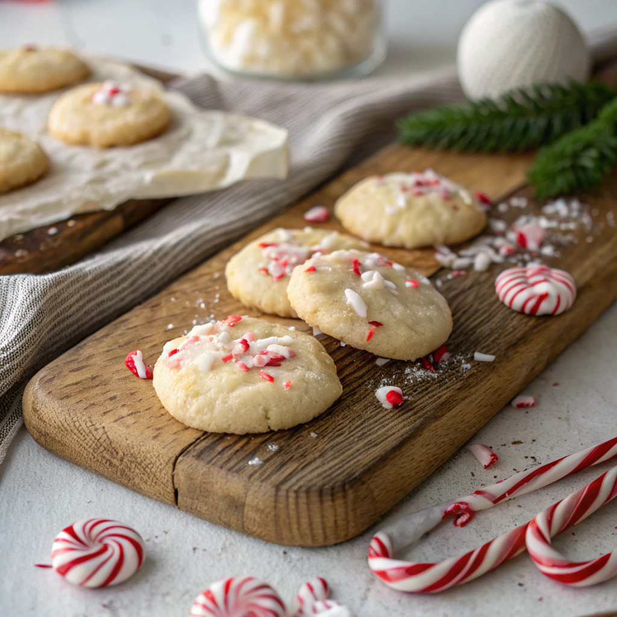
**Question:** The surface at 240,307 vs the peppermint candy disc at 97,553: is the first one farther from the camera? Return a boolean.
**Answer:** true

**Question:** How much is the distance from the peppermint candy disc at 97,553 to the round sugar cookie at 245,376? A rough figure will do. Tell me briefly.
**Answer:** Estimated: 7 cm.

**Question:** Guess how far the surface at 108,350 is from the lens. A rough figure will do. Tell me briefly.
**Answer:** I'd say 39 cm.

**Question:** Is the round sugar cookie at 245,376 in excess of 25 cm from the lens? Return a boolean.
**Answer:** true

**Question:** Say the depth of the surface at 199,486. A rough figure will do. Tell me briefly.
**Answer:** 34 cm.

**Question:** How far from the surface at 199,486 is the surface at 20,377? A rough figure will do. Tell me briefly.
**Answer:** Looks like 8 cm.

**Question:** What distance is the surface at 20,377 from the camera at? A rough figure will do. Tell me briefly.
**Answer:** Around 38 cm.

